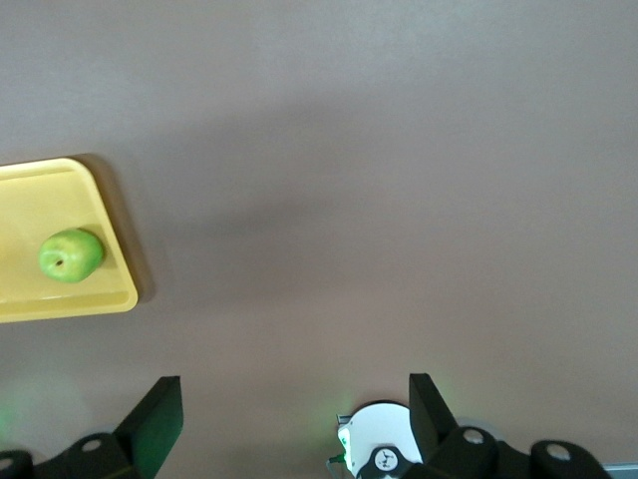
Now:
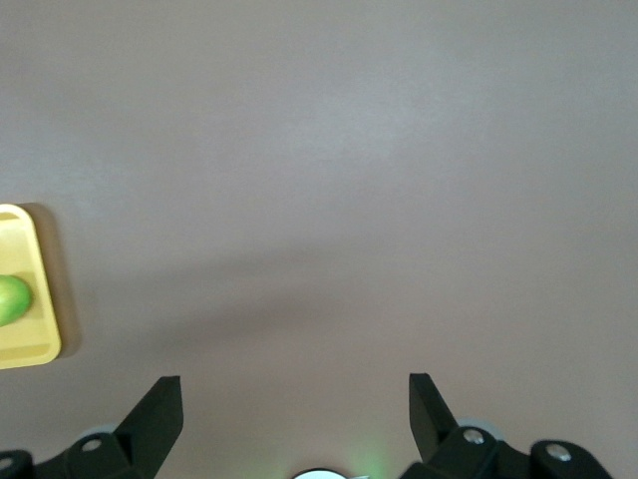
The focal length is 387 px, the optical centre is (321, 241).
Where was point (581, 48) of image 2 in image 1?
out of view
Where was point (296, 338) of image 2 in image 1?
[370, 287]
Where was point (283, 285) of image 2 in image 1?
[358, 236]
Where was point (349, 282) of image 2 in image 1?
[430, 233]
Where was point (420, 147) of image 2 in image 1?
[533, 75]
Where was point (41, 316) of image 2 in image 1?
[115, 266]
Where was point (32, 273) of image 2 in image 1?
[99, 225]
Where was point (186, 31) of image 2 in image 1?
out of view
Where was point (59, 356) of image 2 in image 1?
[138, 303]
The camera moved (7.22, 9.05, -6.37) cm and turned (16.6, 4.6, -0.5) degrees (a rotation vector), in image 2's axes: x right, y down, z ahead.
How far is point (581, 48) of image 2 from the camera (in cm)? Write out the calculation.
Match in image 1: out of view, so can't triangulate
Estimated depth ≈ 58.6 cm
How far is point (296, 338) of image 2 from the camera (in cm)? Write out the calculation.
Match in image 1: (370, 287)
Lens distortion: small
Without the rotation = (370, 287) rotated by (-16.6, -4.6, 0.5) degrees = (340, 408)
Parallax in y = 408 - 338 = 70 px
Pixels from centre = 408 - 241 = 167 px
Depth = (focal length · move down - pixels from centre · move ahead) / parallax = (387 · 9.05 - 167 · (-6.37)) / 70 = (3502.35 - (-1063.79)) / 70 = 4566.14 / 70 = 65.2 cm
